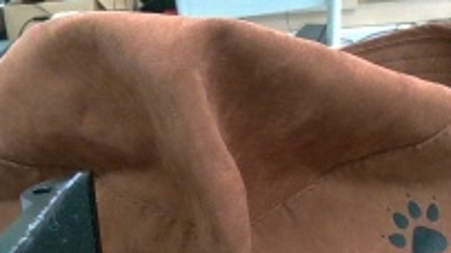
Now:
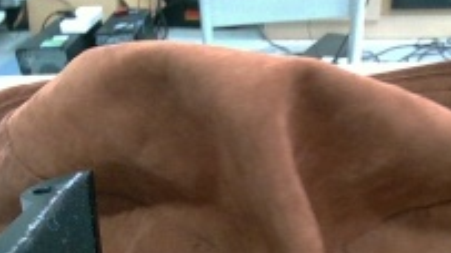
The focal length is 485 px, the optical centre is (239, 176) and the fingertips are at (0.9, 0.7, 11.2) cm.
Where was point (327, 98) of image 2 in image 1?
[245, 54]
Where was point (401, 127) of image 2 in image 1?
[320, 79]
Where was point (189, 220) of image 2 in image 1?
[135, 185]
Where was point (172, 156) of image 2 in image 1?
[111, 123]
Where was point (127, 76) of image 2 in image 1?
[62, 49]
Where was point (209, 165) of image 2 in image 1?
[146, 128]
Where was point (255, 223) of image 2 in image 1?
[185, 175]
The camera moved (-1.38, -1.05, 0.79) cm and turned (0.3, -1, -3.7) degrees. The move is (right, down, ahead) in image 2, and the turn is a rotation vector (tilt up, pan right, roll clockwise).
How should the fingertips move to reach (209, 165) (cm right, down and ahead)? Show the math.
Match in image 1: (146, 128)
Lens distortion: small
Without the rotation = (146, 128) rotated by (-0.3, 1, 3.7) degrees = (158, 125)
Parallax in x = 158 - 209 = -51 px
Pixels from centre = 158 - 239 = -81 px
Depth = (focal length × move right - pixels from centre × move ahead) / parallax = (485 × (-1.38) - (-81) × 0.79) / (-51) = (-669.3 - (-63.99)) / (-51) = -605.31 / (-51) = 11.9 cm
Right of the camera = (x - centre x) × depth / focal length = (209 - 239) × 11.9 / 485 = -0.7 cm
Down from the camera = (y - centre y) × depth / focal length = (165 - 176) × 11.9 / 485 = -0.3 cm
Offset = (right, down, depth) - fingertips = (-0.7, -0.3, 11.9) - (0.9, 0.7, 11.2) = (-1.6, -1.0, 0.7) cm
Between the fingers? maybe
